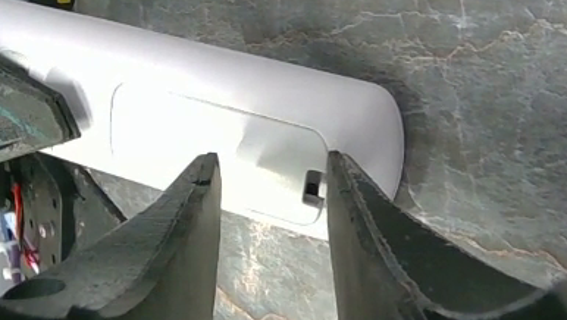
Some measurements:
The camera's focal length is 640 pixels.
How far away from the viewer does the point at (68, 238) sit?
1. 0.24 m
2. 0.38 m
2

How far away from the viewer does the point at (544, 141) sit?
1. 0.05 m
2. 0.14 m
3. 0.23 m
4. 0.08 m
2

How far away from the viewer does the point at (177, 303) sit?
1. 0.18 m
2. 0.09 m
2

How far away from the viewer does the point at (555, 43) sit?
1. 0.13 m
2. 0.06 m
1

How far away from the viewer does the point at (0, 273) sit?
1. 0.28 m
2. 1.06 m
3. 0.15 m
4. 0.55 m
4

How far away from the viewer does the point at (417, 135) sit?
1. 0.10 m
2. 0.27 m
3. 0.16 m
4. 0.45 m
3

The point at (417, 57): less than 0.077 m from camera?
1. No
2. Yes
1

